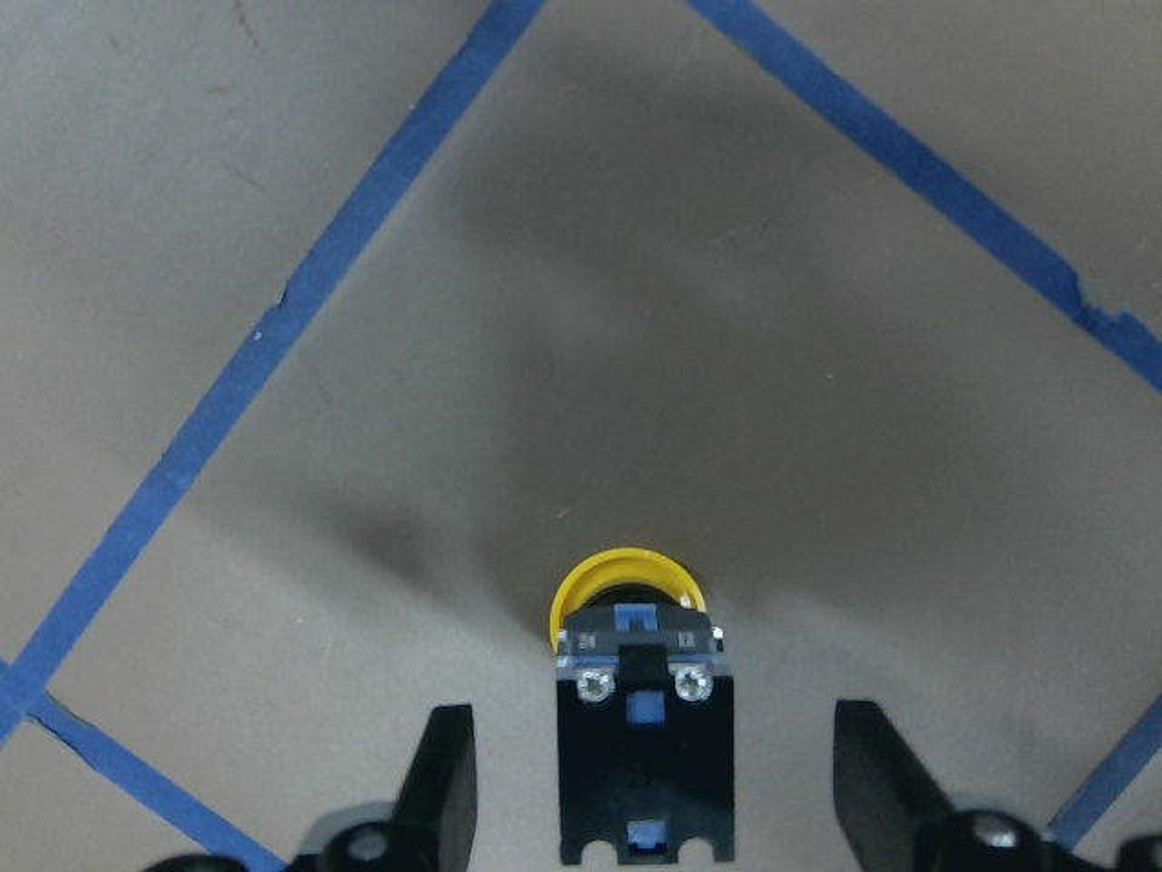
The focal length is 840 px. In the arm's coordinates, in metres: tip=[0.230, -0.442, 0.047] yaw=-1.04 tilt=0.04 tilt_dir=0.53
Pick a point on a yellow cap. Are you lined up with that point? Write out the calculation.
Yellow cap: pixel (614, 567)
Spot straight below the gripper: (651, 741)
Offset right in the picture ≈ -0.005 m
Offset up in the picture ≈ 0.023 m
Picture right, in the arm's axes = (cos(yaw), sin(yaw)) = (cos(-1.04), sin(-1.04)) = (0.506, -0.862)
Picture up, in the arm's axes = (-sin(yaw), cos(yaw)) = (0.862, 0.506)
Move = offset right · picture right + offset up · picture up = -0.005 · (0.506, -0.862) + 0.023 · (0.862, 0.506) = (0.017, 0.016) m
Target = tip + move = (0.230, -0.442) + (0.017, 0.016) = (0.247, -0.426) m
Distance to move = √(0.017² + 0.016²) = 0.023 m
Lined up (within 0.02 m)? 0.023 ≥ 0.02, so no
